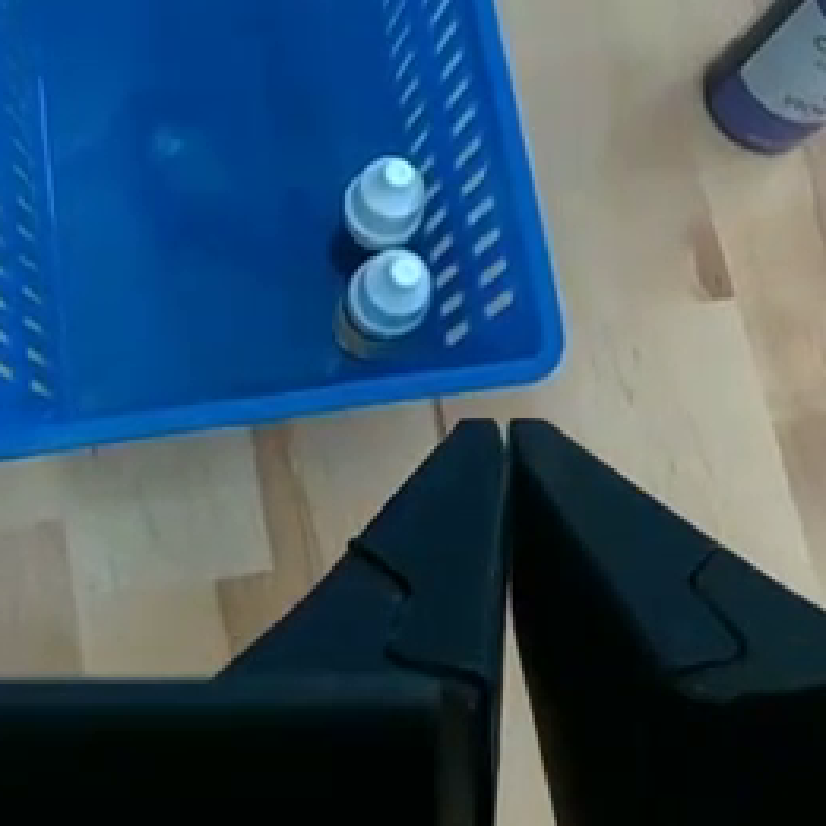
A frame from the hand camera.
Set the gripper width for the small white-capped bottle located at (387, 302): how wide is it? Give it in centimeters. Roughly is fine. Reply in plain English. About 2 centimeters across.
